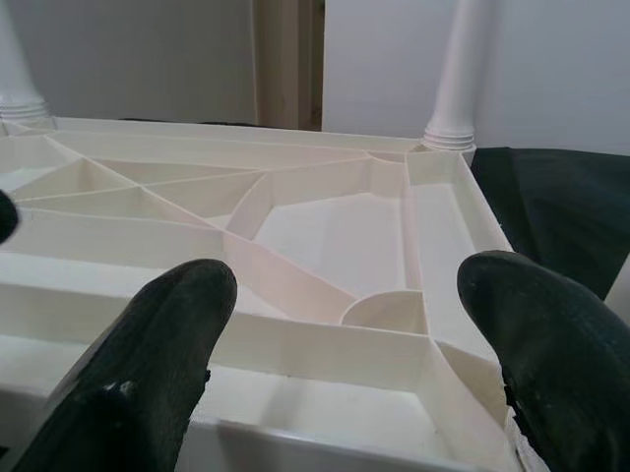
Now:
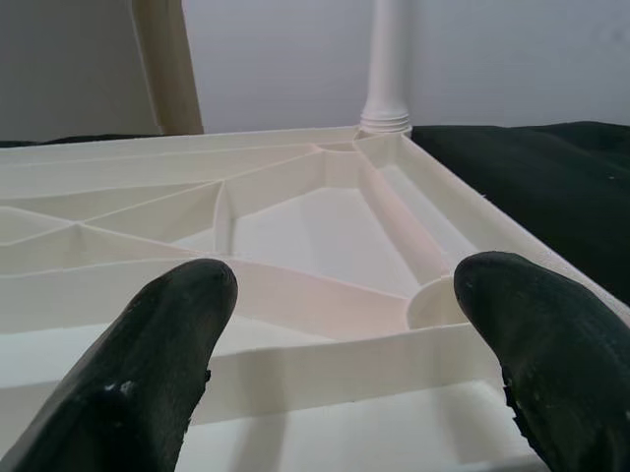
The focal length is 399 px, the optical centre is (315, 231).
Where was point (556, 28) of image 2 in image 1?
out of view
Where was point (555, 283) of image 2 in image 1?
on the gripper
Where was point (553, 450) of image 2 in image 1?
on the gripper
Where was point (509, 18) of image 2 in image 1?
out of view
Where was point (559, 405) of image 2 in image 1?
on the gripper
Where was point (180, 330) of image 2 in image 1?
on the gripper
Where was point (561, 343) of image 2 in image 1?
on the gripper
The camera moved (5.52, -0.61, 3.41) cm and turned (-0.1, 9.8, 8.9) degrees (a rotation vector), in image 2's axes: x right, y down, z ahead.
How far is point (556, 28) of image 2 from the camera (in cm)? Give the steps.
Match in image 1: out of view, so can't triangulate
Depth by eye ≈ 41.8 cm
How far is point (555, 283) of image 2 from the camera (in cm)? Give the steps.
Match in image 1: it moves with the camera, so can't triangulate
Depth by eye ≈ 7.4 cm
